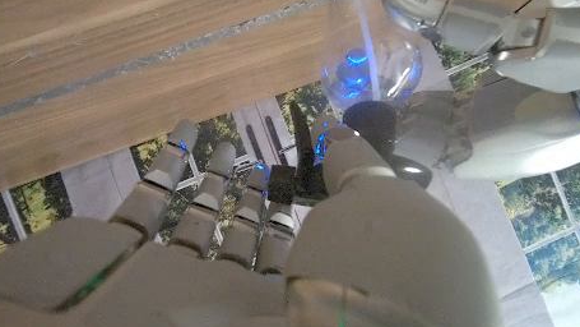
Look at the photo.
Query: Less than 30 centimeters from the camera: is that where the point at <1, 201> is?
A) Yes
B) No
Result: B) No
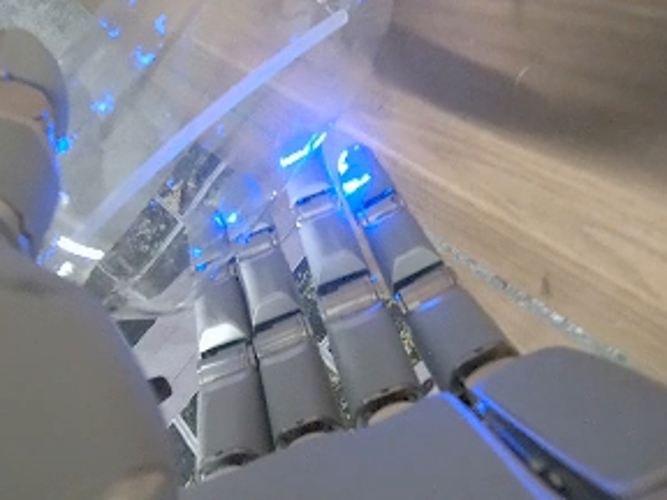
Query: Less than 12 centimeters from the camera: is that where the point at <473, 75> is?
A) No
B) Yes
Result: A) No
